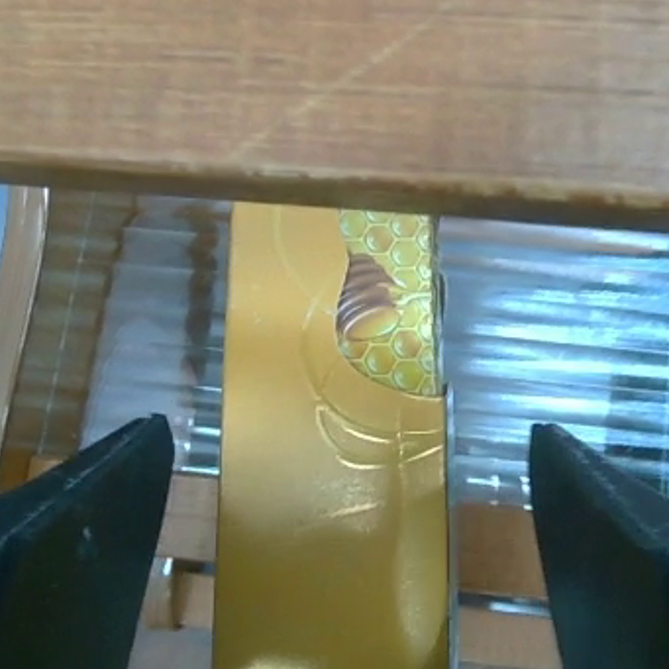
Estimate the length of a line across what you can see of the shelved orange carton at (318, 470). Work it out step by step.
Physical span ~ 3.9 cm
Endpoints: (220, 467), (449, 475)
Apparent span = sqrt((449 - 220)**2 + (475 - 467)**2) = 229 px
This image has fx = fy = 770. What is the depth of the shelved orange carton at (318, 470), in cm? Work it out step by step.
Depth = focal length * physical span / apparent span = 770 * 3.9 / 229 = 13.1 cm
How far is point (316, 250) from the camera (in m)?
0.138
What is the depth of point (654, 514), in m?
0.096
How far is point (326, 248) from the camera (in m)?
0.138
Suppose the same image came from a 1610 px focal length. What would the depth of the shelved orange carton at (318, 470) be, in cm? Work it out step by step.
Depth = focal length * physical span / apparent span = 1610 * 3.9 / 229 = 27.4 cm
